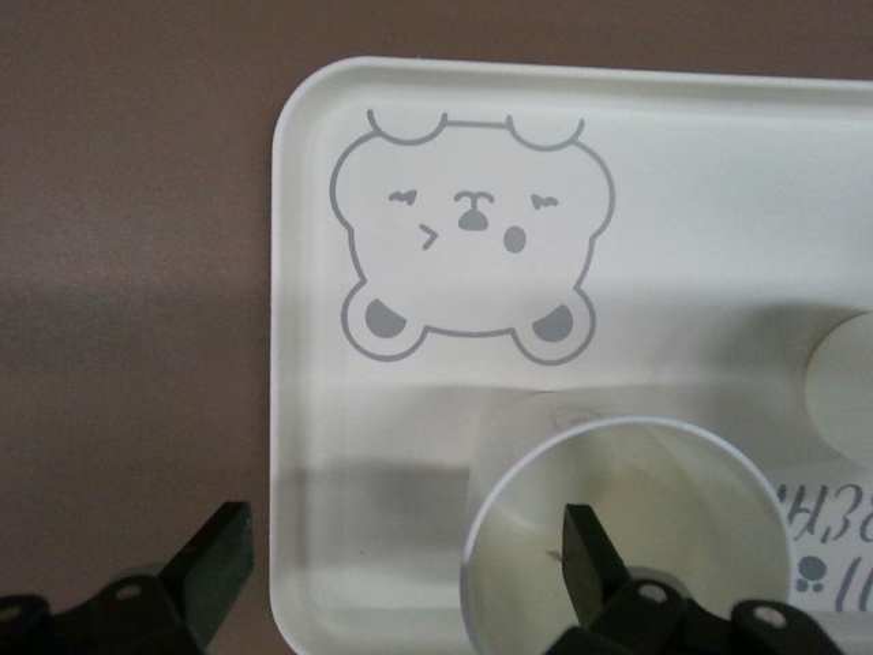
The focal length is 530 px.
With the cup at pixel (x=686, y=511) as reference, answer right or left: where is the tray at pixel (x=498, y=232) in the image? Left
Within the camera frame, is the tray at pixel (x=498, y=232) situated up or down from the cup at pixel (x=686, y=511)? Up
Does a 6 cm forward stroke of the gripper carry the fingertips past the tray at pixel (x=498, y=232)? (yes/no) Yes
